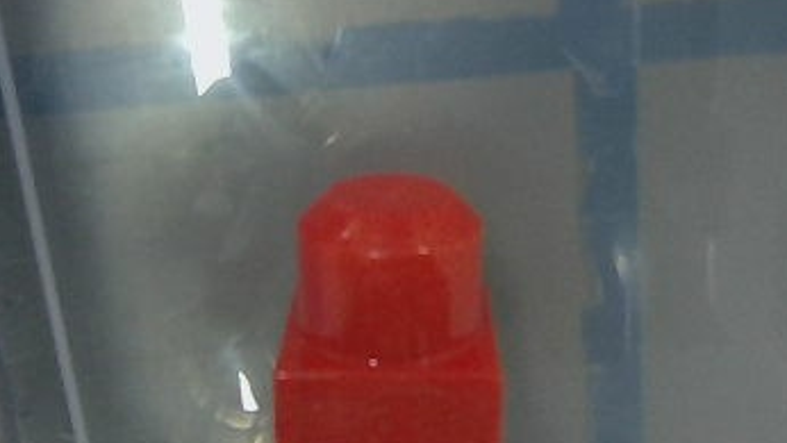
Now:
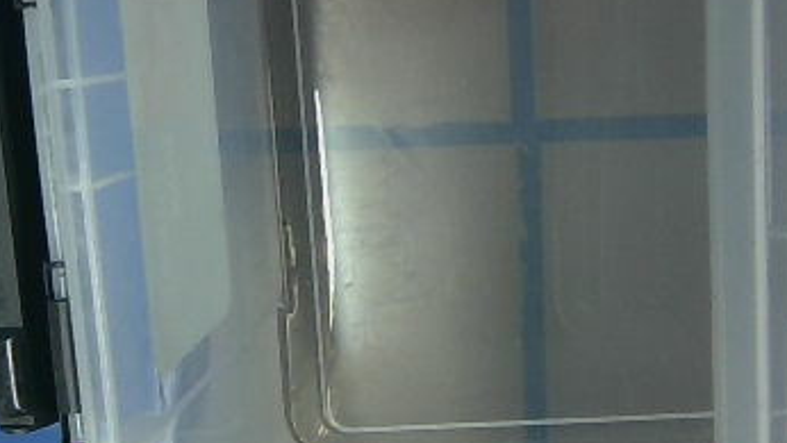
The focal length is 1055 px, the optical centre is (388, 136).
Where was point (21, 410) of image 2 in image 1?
out of view
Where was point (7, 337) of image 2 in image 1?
out of view
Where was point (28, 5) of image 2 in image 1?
out of view
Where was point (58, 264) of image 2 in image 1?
out of view
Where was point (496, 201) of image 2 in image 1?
[525, 217]
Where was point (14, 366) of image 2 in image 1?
out of view
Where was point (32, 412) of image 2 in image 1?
out of view
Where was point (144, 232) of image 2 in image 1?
out of view
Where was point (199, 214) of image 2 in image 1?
out of view
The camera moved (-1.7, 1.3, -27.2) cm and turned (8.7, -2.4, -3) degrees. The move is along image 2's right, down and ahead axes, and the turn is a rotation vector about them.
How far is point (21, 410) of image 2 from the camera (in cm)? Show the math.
In image 1: out of view, so can't triangulate
Estimated depth ≈ 30.5 cm
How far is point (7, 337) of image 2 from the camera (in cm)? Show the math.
In image 1: out of view, so can't triangulate
Estimated depth ≈ 30.3 cm
